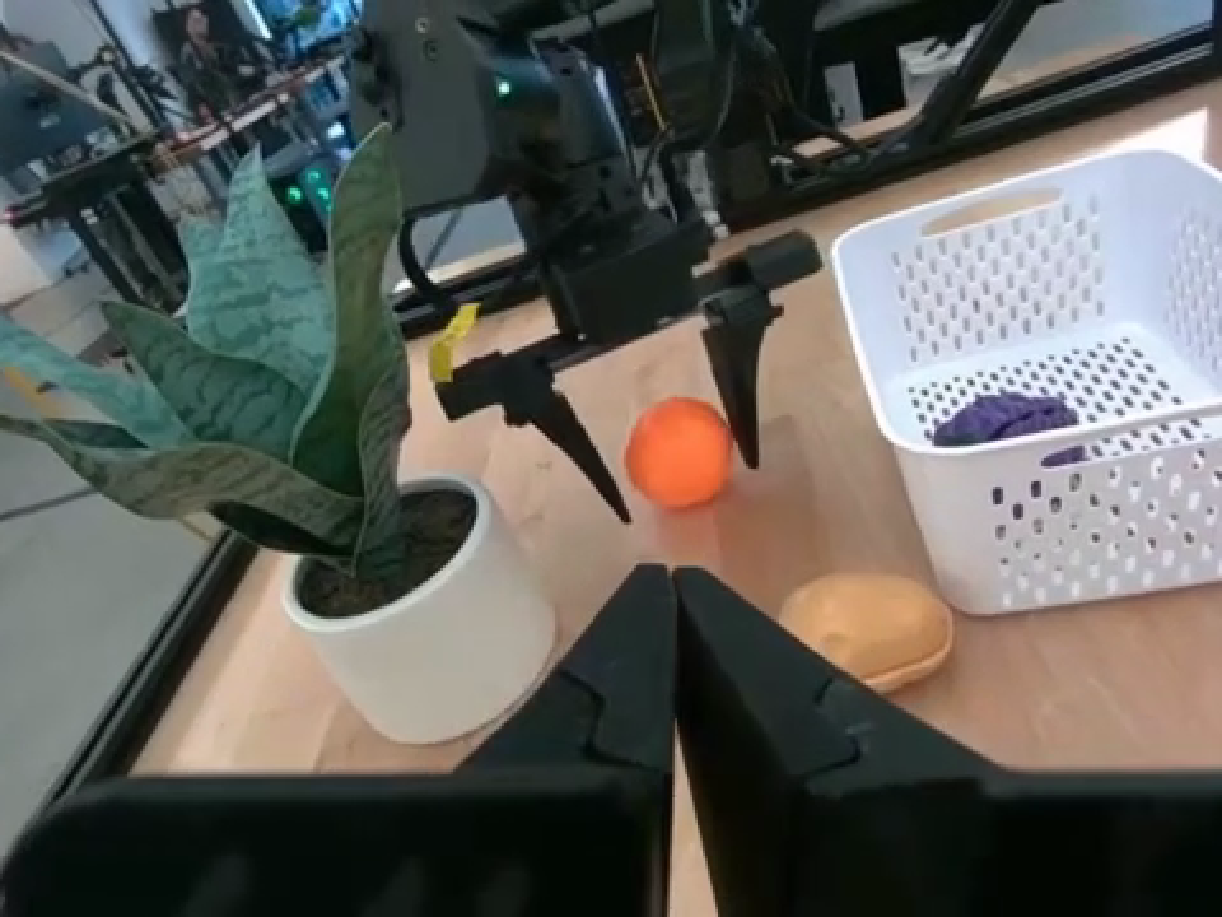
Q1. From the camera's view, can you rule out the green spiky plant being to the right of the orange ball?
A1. yes

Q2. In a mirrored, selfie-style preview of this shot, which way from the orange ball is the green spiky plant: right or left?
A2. right

